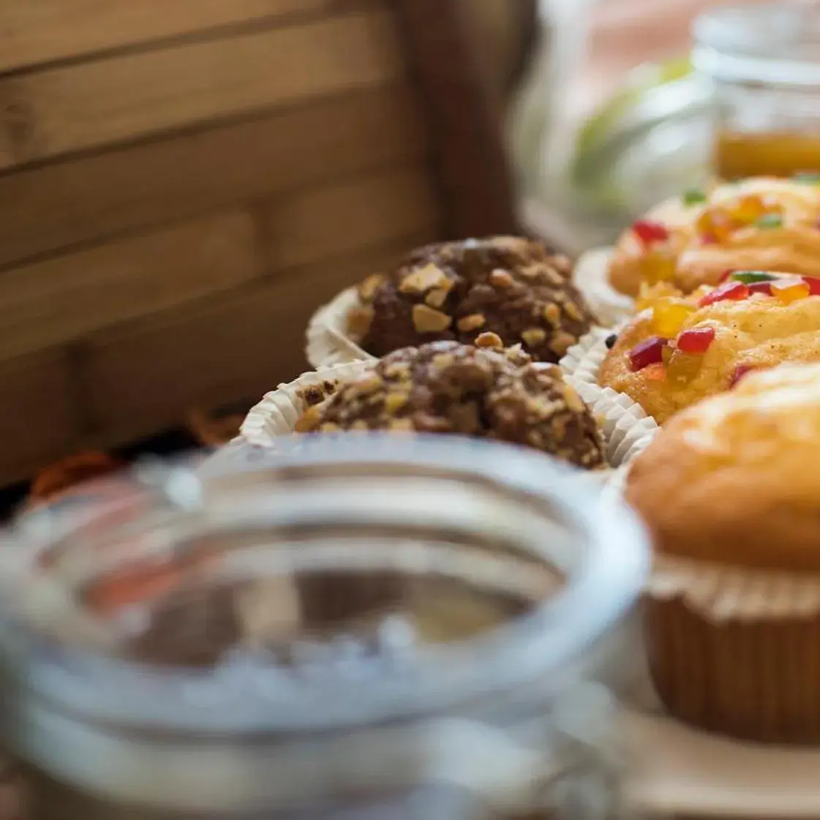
Q1. What's the range from the camera to the chocolate muffin at pixel <465, 401>? Measure in millimeters. A rough figure will do.
A1. About 501 mm.

Q2. What depth does the camera see the cupcake paper liner at pixel <595, 398> at? Measure in millimeters. A rough figure will do.
A2. Approximately 542 mm.

Q3. Given the gold paper cupcake liner at pixel <818, 667> and the spot at pixel <390, 29>, return the one closer to the camera.
A3. That would be the gold paper cupcake liner at pixel <818, 667>.

Q4. What depth would a depth sensor at the camera report for the spot at pixel <195, 249>? Measure in millimeters. A rough figure will do.
A4. It's about 624 mm away.

